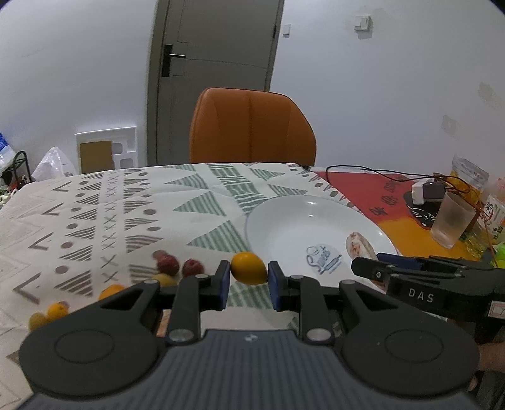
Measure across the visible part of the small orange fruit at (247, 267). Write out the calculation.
Physical size ≈ 2.3 cm
Endpoints: (245, 251), (251, 285)
Size in pixels = sqrt((251 - 245)^2 + (285 - 251)^2) = 35 px
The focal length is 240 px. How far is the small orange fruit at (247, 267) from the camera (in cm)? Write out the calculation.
Depth = focal length * physical size / size in pixels = 240 * 2.3 / 35 = 15.8 cm
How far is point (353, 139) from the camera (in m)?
1.011
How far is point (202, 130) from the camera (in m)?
0.640
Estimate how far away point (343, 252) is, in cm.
31.0
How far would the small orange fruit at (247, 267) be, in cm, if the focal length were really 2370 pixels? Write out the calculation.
Depth = focal length * physical size / size in pixels = 2370 * 2.3 / 35 = 155.7 cm
